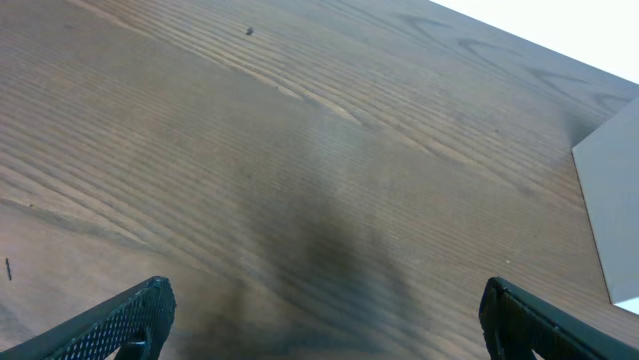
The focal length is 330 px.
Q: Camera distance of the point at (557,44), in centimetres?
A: approximately 51.2 centimetres
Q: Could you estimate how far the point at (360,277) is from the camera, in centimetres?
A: approximately 22.1 centimetres
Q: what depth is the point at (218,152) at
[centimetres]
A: approximately 25.4 centimetres
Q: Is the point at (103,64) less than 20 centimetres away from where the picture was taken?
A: no
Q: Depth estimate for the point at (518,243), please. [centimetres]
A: approximately 27.0 centimetres
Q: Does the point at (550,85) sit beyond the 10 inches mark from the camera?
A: yes
